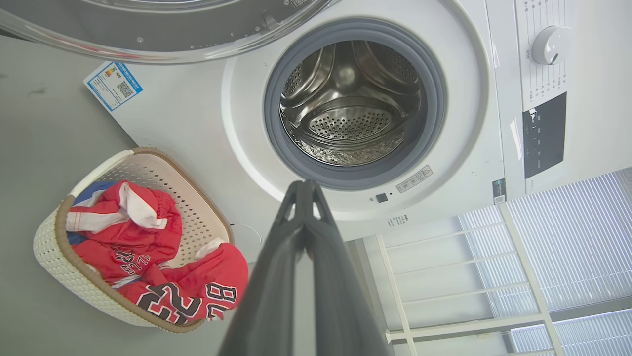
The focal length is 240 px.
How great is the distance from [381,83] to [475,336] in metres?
1.967

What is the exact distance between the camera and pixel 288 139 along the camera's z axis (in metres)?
0.530

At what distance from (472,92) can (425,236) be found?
179.8 centimetres

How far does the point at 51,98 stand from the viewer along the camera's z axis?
0.435 m

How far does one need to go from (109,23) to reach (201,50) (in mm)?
86

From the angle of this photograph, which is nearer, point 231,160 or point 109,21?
point 109,21

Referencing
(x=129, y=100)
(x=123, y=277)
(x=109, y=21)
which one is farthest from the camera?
(x=129, y=100)

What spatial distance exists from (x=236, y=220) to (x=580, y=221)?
217.7cm

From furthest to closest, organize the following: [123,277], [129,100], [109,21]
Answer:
[129,100] → [123,277] → [109,21]

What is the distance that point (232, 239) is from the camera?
0.555m

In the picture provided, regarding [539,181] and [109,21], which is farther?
[539,181]

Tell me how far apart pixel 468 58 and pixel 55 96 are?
0.760 metres

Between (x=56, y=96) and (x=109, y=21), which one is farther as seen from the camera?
(x=56, y=96)

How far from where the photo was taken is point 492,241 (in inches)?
68.70

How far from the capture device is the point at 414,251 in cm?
199.0

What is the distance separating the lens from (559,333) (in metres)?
1.465

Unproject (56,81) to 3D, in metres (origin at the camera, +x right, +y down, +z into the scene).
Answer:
(-0.511, -0.179, 0.450)

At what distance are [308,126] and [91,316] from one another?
2.456 feet

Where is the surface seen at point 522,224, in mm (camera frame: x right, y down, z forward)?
(1484, 375, 1673)

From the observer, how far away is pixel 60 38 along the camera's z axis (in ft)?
0.580

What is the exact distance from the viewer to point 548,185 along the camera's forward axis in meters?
0.498

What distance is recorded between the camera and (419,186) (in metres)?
0.542

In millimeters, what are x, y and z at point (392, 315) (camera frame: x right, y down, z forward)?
(641, 1183, 1972)
